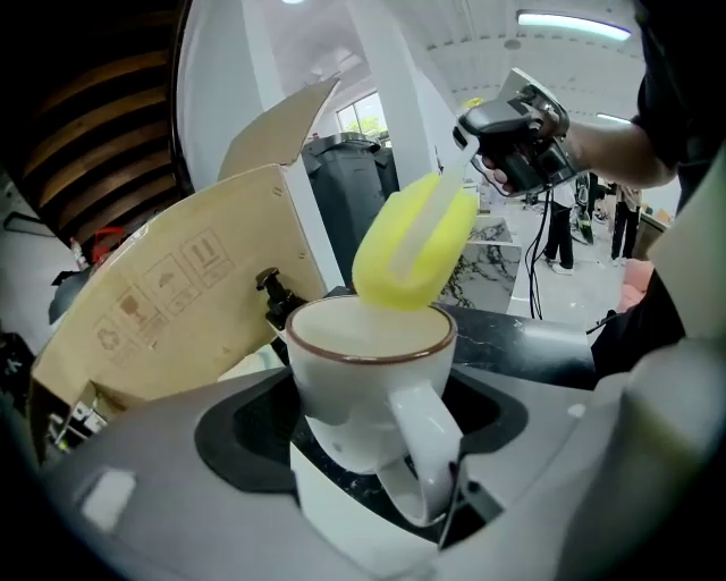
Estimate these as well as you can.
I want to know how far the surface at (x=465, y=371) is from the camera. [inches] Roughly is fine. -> ~3 in.
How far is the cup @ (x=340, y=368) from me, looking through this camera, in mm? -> ~62 mm.
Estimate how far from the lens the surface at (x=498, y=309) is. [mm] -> ~614 mm.
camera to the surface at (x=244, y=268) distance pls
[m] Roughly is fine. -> ~0.22 m.
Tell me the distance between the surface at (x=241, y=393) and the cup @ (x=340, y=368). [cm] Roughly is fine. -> ~5 cm.
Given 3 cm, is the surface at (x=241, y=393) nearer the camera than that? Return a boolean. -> False
